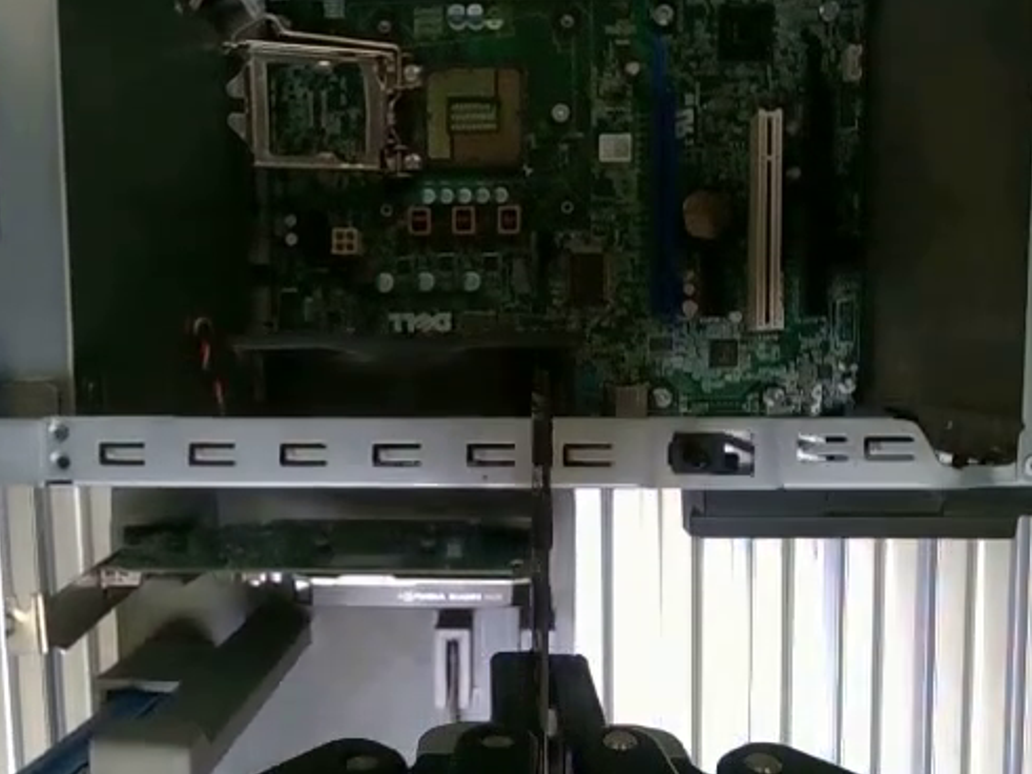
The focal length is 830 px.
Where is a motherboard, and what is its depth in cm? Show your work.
Location: (600, 169)
Endpoints: (257, 161), (860, 161)
Apparent span = 860 - 257 = 603 px
True span ≈ 24.2 cm
Depth = focal length * true span / apparent span = 830 * 24.2 / 603 = 33.3 cm
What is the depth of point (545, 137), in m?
0.341
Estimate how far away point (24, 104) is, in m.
0.208
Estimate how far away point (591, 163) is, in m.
0.341
